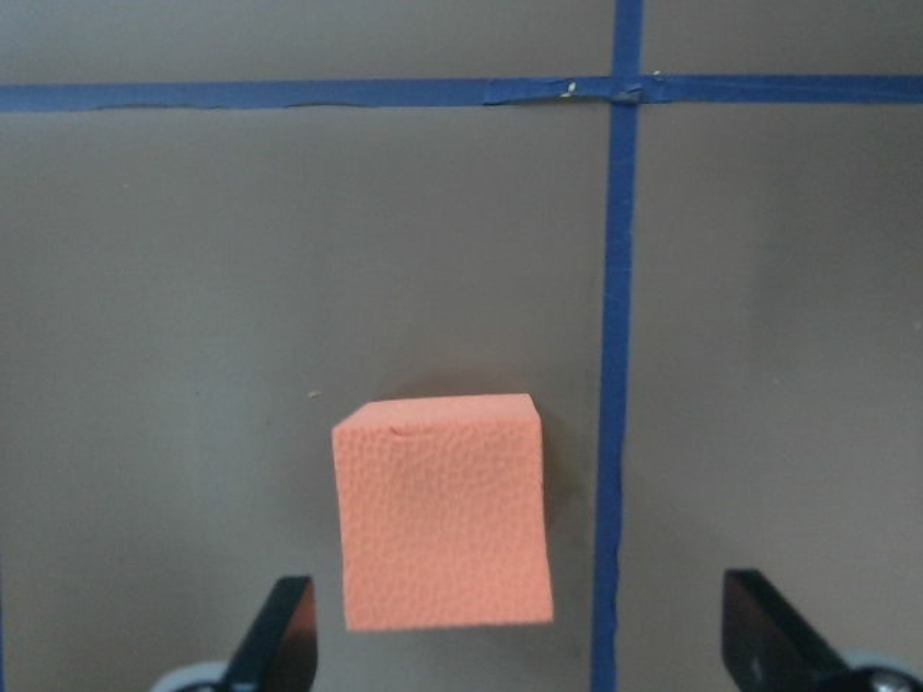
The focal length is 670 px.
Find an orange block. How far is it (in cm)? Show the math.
Position in the image: (437, 475)
Opposite edges: (341, 519), (542, 506)
Size in pixels = √((542 - 341)² + (519 - 506)²) = 201 px
Actual size ≈ 5.7 cm
Distance from the camera = focal length · actual size / size in pixels = 670 · 5.7 / 201 = 19.0 cm
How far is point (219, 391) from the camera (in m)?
0.250
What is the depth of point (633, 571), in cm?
24.9
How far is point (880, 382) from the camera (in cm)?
24.2
